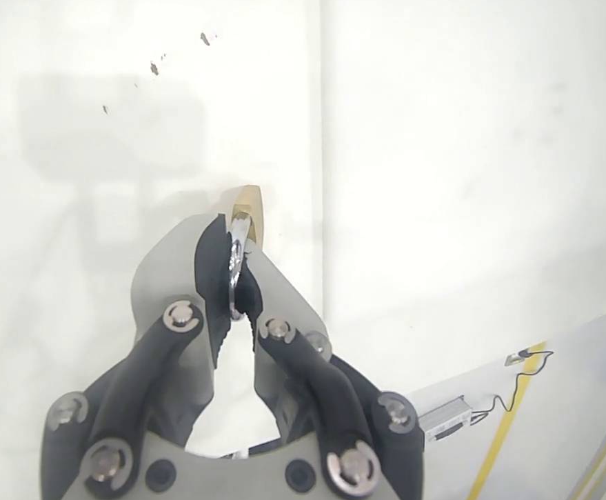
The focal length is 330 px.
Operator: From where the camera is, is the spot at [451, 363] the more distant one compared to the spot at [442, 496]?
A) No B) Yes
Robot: A)
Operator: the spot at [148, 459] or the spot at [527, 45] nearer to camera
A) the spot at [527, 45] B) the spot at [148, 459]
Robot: B)
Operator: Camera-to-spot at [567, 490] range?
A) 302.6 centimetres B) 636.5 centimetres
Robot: A)
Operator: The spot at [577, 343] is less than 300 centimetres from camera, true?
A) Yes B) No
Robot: A)
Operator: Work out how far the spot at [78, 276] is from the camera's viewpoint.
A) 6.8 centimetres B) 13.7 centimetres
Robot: B)
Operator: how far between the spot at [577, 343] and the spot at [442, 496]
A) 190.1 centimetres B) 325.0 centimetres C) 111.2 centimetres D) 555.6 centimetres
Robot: C)
